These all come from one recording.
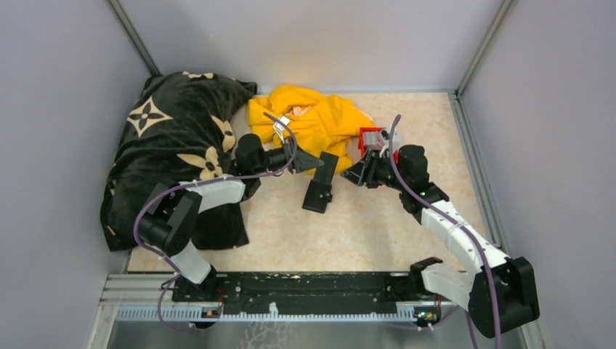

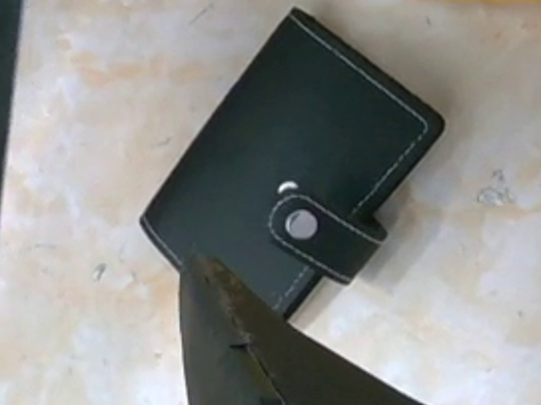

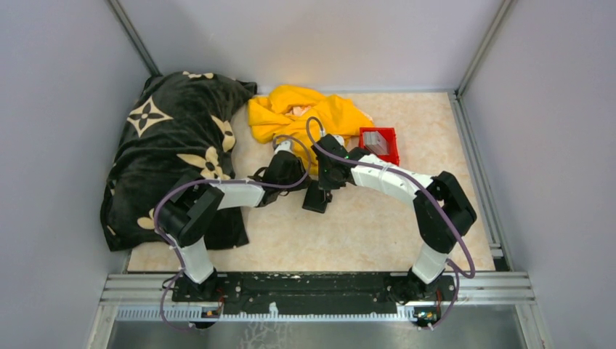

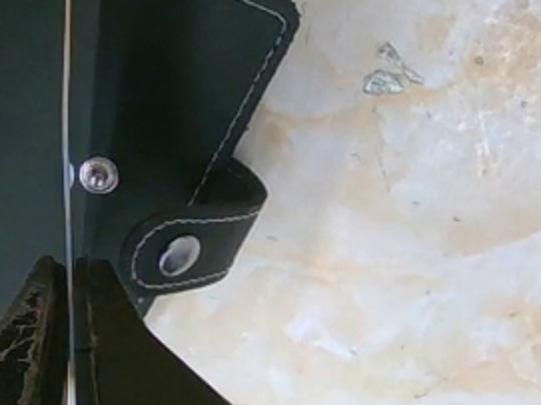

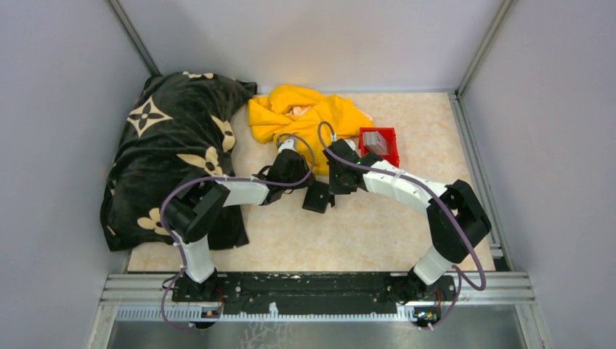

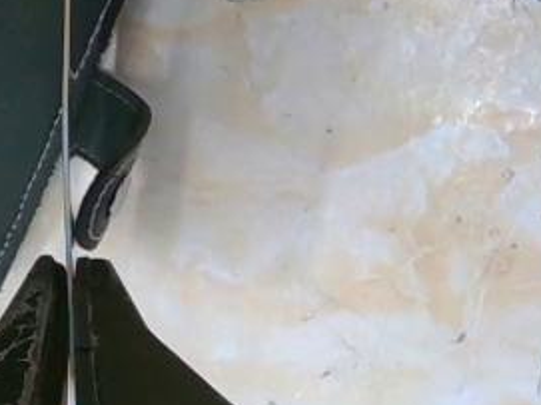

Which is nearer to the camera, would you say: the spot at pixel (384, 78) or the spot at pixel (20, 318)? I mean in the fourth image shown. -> the spot at pixel (20, 318)
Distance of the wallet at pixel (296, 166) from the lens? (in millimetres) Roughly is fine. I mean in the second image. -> 316 millimetres
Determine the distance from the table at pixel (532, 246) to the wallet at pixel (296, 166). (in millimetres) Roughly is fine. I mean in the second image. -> 80 millimetres
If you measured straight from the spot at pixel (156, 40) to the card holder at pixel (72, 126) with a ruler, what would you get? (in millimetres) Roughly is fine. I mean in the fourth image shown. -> 27 millimetres
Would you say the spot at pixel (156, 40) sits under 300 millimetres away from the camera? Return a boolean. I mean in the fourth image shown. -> true
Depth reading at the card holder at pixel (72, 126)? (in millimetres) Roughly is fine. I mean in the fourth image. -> 185 millimetres
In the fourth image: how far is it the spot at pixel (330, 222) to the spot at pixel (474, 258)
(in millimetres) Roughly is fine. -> 34 millimetres
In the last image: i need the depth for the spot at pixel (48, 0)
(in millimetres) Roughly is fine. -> 173 millimetres
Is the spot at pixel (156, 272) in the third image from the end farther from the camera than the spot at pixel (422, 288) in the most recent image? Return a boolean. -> false
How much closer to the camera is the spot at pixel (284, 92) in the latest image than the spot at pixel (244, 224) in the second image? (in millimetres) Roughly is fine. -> 126 millimetres
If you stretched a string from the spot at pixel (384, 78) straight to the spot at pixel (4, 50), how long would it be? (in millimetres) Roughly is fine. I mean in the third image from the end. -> 83 millimetres
